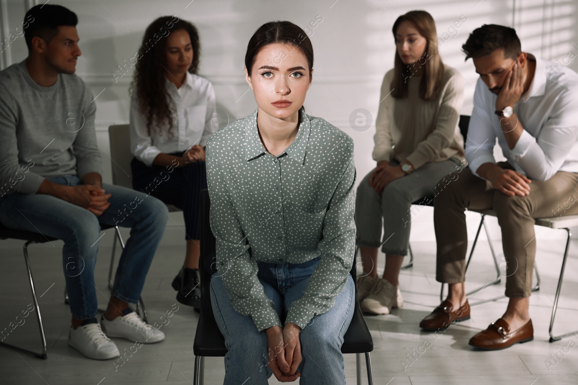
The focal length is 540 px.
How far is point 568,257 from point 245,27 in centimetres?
259

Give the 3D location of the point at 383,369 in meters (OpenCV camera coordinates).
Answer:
(0.36, 0.67, 2.06)

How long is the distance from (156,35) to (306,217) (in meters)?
2.12

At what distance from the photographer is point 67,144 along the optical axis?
246cm

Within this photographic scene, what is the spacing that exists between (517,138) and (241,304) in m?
1.49

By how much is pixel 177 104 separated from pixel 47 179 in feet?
3.09

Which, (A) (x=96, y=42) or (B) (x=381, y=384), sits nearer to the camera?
(B) (x=381, y=384)

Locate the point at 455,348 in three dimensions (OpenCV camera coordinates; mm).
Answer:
(678, 636, 2209)

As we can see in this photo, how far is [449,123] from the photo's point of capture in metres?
2.71

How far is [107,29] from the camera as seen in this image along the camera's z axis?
365 centimetres

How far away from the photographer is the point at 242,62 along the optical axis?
3.76 m

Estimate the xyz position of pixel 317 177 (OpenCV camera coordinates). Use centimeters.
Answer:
(8, -4, 145)

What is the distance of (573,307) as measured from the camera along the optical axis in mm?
2602

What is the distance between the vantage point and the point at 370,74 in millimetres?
3799

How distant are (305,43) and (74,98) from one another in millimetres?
1479

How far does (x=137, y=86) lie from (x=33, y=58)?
72 cm

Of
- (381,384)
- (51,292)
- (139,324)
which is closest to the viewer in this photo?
(381,384)

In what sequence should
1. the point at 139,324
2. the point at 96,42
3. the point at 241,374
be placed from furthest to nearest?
1. the point at 96,42
2. the point at 139,324
3. the point at 241,374

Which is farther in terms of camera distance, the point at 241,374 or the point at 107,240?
the point at 107,240

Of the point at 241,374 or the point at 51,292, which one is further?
the point at 51,292

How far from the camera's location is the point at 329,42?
3740mm

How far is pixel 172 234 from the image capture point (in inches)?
155

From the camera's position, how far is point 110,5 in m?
3.62
